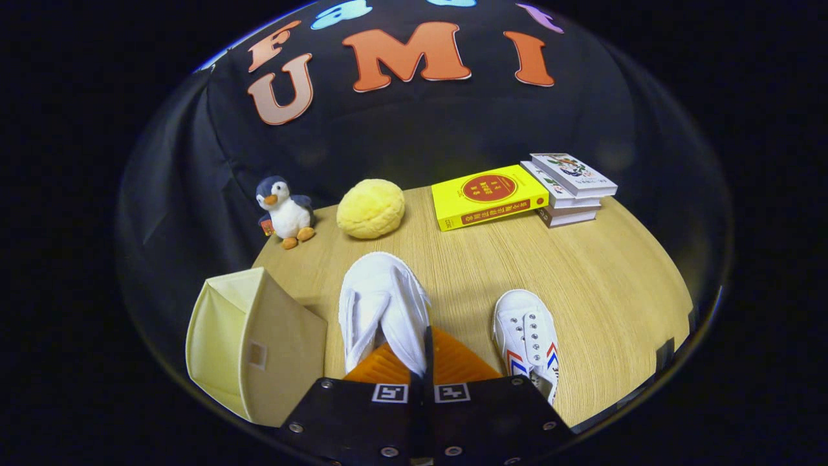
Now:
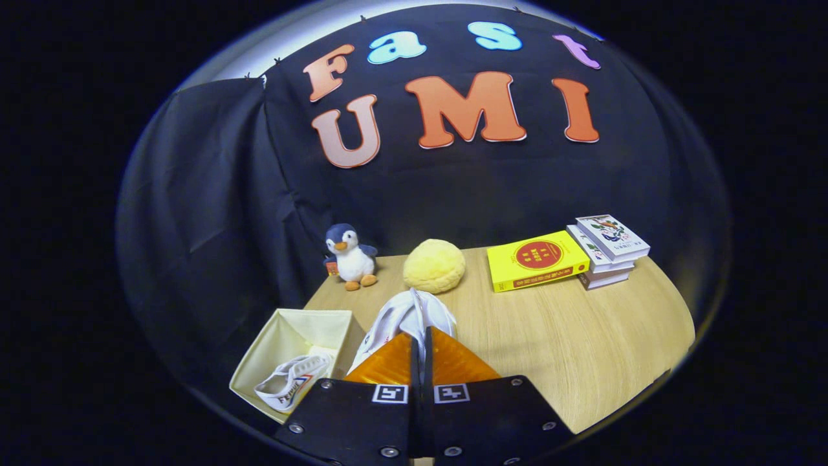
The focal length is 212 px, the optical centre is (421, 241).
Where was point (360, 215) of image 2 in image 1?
[297, 169]
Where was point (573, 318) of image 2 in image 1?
[537, 258]
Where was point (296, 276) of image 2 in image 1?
[242, 246]
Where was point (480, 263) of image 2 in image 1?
[425, 202]
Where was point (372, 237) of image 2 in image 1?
[312, 189]
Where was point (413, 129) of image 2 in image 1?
[348, 77]
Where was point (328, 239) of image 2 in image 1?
[258, 195]
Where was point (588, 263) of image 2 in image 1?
[548, 197]
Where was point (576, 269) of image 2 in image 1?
[533, 203]
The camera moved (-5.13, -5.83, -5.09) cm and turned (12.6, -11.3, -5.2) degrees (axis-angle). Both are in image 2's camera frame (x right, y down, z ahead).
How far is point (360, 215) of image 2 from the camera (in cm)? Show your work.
Same point in image 1: (297, 169)
Lens distortion: too large to triangulate
Depth ~ 84.6 cm
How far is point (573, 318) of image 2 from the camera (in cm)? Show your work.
Same point in image 1: (537, 258)
Lens distortion: too large to triangulate
Depth ~ 33.7 cm
